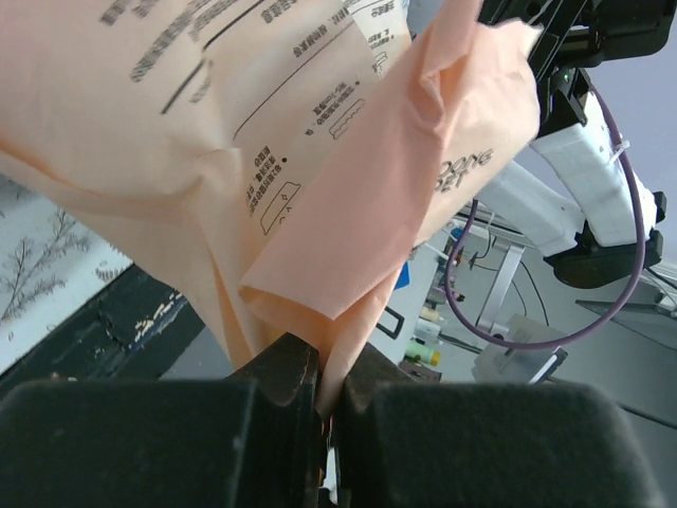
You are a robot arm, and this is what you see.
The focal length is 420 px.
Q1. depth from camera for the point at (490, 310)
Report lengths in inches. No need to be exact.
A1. Roughly 35 in from the viewpoint.

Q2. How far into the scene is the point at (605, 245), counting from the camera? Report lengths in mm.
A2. 495 mm or so.

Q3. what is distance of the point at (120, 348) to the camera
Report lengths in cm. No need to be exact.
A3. I'd say 29 cm.

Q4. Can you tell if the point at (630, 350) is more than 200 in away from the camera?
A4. No.

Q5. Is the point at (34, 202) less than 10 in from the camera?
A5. Yes.

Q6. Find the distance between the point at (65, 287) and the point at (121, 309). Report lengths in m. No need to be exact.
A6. The distance is about 0.06 m.

